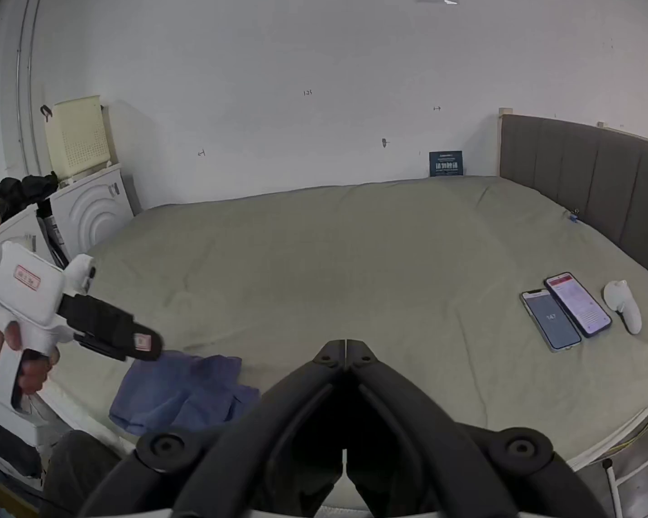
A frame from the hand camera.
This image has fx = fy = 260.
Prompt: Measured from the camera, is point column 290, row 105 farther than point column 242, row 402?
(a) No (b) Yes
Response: b

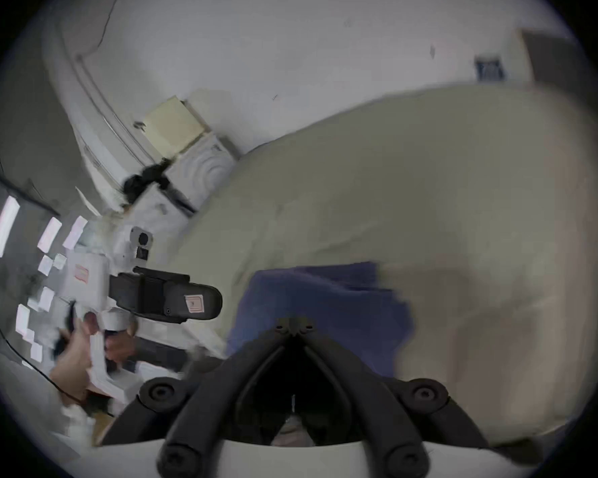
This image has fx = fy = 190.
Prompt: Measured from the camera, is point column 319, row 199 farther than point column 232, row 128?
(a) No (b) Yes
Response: a

